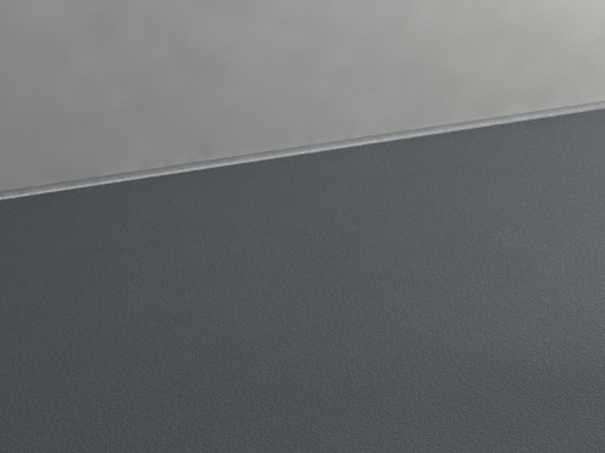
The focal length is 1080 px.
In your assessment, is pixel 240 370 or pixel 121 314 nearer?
pixel 240 370

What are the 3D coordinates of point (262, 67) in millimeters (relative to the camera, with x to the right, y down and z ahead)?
(-187, -753, 5109)

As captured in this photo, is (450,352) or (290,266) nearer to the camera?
(450,352)

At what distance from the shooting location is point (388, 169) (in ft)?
16.9

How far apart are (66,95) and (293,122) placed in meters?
1.07

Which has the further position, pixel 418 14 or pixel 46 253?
pixel 418 14

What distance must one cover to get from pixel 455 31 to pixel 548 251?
1320 mm

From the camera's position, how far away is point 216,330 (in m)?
4.18

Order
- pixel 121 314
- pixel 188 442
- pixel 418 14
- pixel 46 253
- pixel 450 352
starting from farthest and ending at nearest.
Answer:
pixel 418 14 → pixel 46 253 → pixel 121 314 → pixel 450 352 → pixel 188 442

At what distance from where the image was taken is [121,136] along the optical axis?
5167 millimetres

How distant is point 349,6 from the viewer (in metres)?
5.03

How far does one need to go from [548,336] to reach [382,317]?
633 millimetres

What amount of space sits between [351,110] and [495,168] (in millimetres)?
773

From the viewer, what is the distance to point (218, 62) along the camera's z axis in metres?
5.06

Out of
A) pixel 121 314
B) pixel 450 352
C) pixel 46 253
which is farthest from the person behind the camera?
pixel 46 253

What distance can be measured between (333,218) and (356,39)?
921 millimetres

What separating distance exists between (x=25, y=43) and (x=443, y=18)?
6.34ft

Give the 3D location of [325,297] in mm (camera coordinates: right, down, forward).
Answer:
(91, 280, 4302)

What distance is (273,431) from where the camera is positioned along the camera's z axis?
12.1 feet

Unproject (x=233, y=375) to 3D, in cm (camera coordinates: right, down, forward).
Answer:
(-24, 53, 395)

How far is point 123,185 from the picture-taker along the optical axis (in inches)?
205

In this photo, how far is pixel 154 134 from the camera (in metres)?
5.19

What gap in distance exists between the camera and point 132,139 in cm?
518
